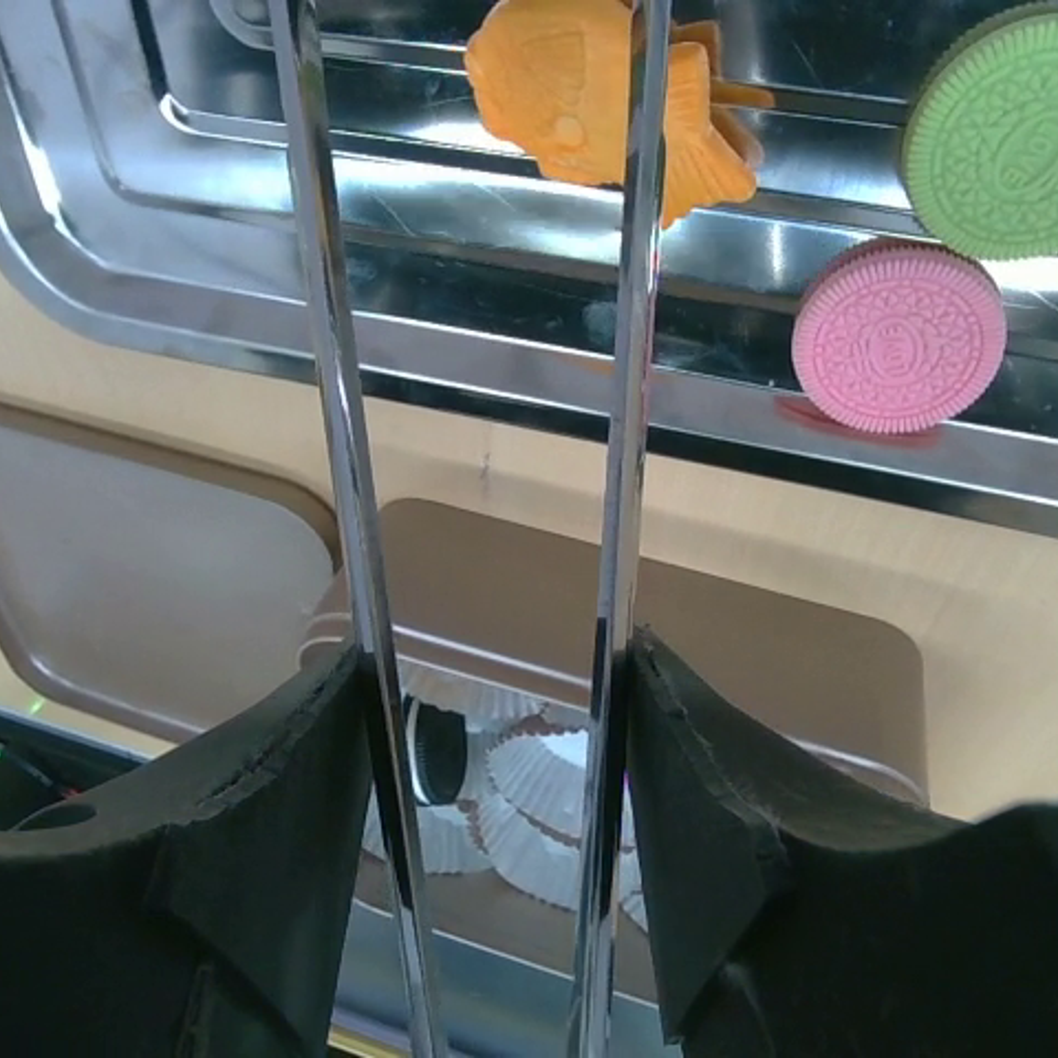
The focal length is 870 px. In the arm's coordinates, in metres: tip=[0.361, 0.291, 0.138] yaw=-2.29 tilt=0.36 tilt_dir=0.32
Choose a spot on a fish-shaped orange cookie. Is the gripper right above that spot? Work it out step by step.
Fish-shaped orange cookie: at (549, 60)
Going straight down, the gripper lands at: (633, 368)
Gap right in the image: about -0.016 m
Gap up in the image: about 0.074 m
Image right, in the arm's axes = (cos(yaw), sin(yaw)) = (cos(-2.29), sin(-2.29)) = (-0.659, -0.752)
Image up, in the arm's axes = (-sin(yaw), cos(yaw)) = (0.752, -0.659)
Move = gap right * image right + gap up * image up = -0.016 * (-0.659, -0.752) + 0.074 * (0.752, -0.659) = (0.066, -0.037) m
Target = tip + move = (0.361, 0.291) + (0.066, -0.037) = (0.427, 0.254) m
Distance to move = sqrt(0.066^2 + (-0.037)^2) = 0.076 m
Lined up (within 0.02 m)? 0.076 >= 0.02, so no
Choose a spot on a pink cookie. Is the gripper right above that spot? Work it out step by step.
Pink cookie: at (902, 325)
Going straight down, the gripper lands at: (633, 368)
Gap right in the image: about 0.060 m
Gap up in the image: about 0.024 m
Image right, in the arm's axes = (cos(yaw), sin(yaw)) = (cos(-2.29), sin(-2.29)) = (-0.659, -0.752)
Image up, in the arm's axes = (-sin(yaw), cos(yaw)) = (0.752, -0.659)
Move = gap right * image right + gap up * image up = 0.060 * (-0.659, -0.752) + 0.024 * (0.752, -0.659) = (-0.021, -0.061) m
Target = tip + move = (0.361, 0.291) + (-0.021, -0.061) = (0.340, 0.230) m
Distance to move = sqrt((-0.021)^2 + (-0.061)^2) = 0.065 m
Lined up (within 0.02 m)? 0.065 >= 0.02, so no
